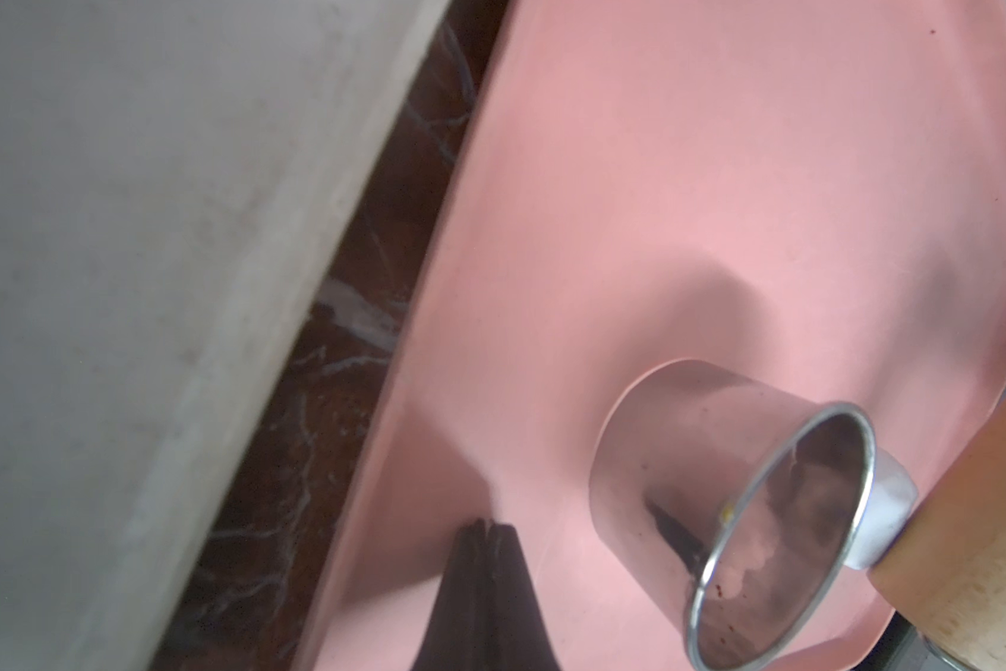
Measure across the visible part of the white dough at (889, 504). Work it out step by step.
True size ≈ 4.0 cm
Opposite edges: (871, 566), (901, 465)
Apparent size = √((901 - 871)² + (566 - 465)²) = 105 px
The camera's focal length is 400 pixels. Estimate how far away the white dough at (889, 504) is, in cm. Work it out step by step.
Depth = focal length · true size / apparent size = 400 · 4.0 / 105 = 15.2 cm
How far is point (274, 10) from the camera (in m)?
0.054
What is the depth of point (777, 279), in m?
0.123
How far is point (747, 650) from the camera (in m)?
0.105
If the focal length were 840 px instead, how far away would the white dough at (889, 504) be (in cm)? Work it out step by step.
Depth = focal length · true size / apparent size = 840 · 4.0 / 105 = 32.0 cm
